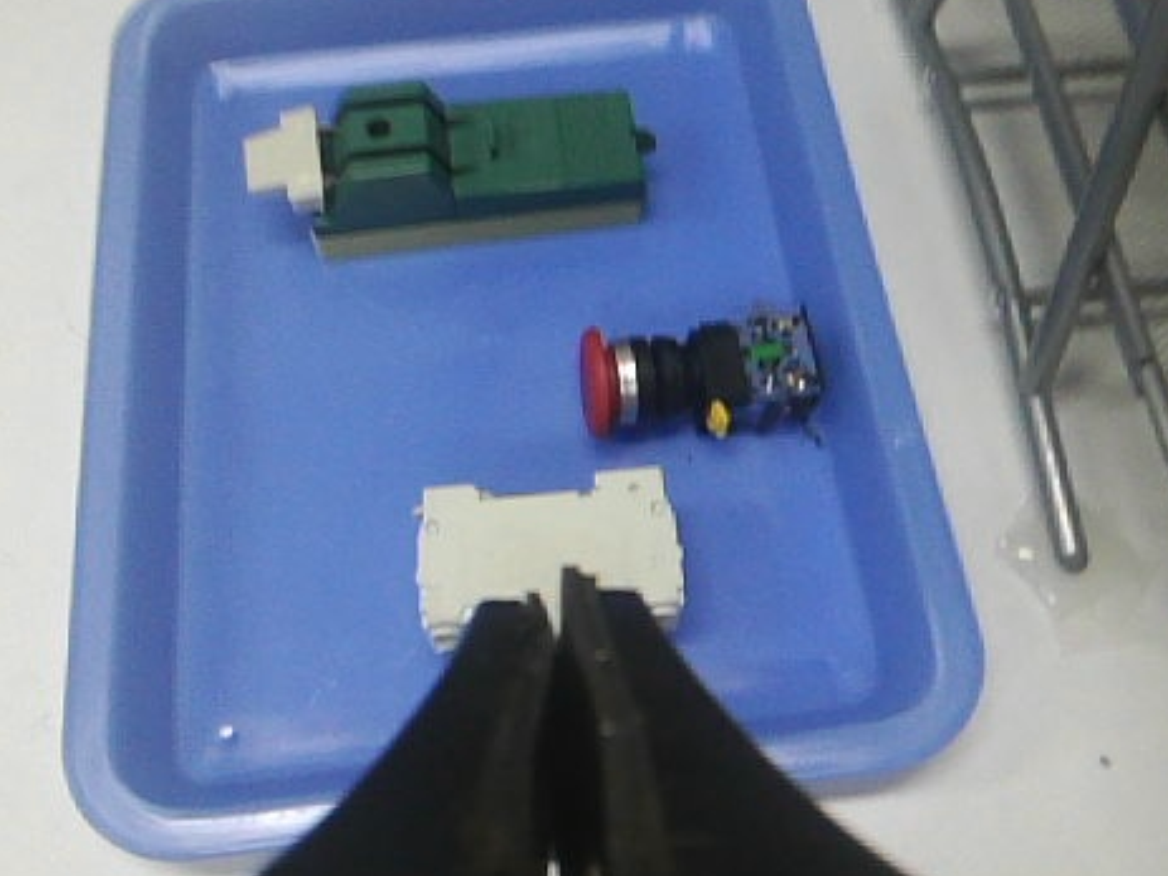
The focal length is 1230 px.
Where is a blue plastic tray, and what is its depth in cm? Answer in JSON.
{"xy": [283, 397], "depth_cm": 42.6}
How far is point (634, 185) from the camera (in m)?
0.433
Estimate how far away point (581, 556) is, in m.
0.361
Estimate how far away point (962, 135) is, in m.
0.443
